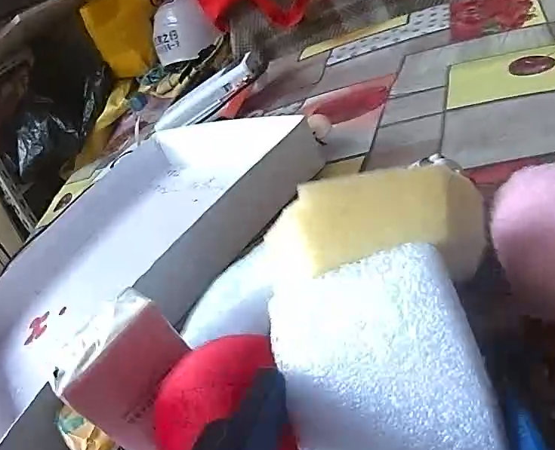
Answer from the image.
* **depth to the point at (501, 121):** 10.9 in
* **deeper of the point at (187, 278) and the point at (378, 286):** the point at (187, 278)
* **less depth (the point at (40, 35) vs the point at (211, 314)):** the point at (211, 314)
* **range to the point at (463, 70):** 14.6 in
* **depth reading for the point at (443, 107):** 13.0 in
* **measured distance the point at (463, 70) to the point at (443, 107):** 2.8 in
